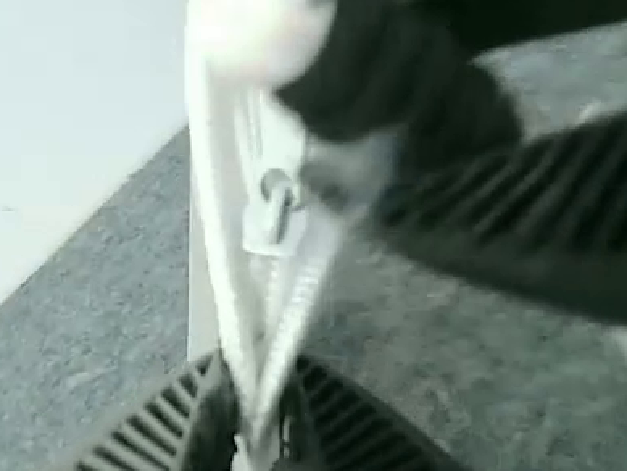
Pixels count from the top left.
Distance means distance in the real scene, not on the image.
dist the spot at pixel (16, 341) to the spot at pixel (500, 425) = 11.1 in
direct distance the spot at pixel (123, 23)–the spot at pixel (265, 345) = 13.8 in
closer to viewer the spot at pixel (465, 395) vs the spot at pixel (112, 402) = the spot at pixel (465, 395)
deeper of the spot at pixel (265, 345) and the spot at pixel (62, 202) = the spot at pixel (62, 202)
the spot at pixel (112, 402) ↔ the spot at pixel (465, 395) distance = 6.8 in
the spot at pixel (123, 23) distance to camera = 16.9 in
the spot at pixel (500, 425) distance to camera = 8.9 in
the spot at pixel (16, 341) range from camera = 15.7 in
